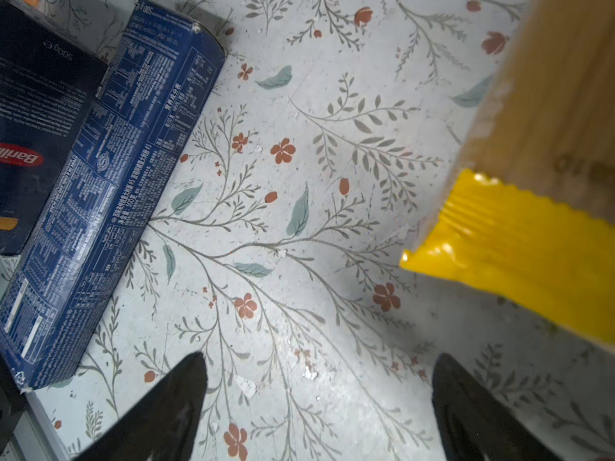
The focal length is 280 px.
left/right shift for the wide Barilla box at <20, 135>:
left 9.5 inches
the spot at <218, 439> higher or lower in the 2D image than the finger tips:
lower
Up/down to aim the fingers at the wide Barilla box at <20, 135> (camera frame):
up
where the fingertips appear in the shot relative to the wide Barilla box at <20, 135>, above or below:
below
